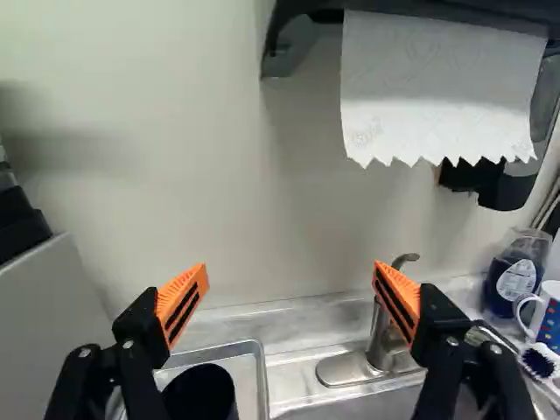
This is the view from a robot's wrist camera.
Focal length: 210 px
(1) How much is the distance from point 300,394 to point 84,142 in cm?
Solution: Straight line: 54.8 cm.
(2) Estimate the distance between the camera and point 405,151. Report lengths in cm.
Solution: That's 17.5 cm.
(3) Which one is farther, camera-wise: point 300,394 or point 68,366?
Solution: Point 300,394.
(4) Quick one: depth of point 174,212 in cm?
Solution: Approximately 36.4 cm.
(5) Say the depth of point 126,132. Report lengths in cm.
Solution: About 31.0 cm.
(6) Would point 281,187 be more than 20 cm from the camera in this shot?
Solution: yes
(7) If you measured straight from point 68,366 to point 174,212 with a ruler, what would you get in cm?
Solution: I'd say 29.9 cm.
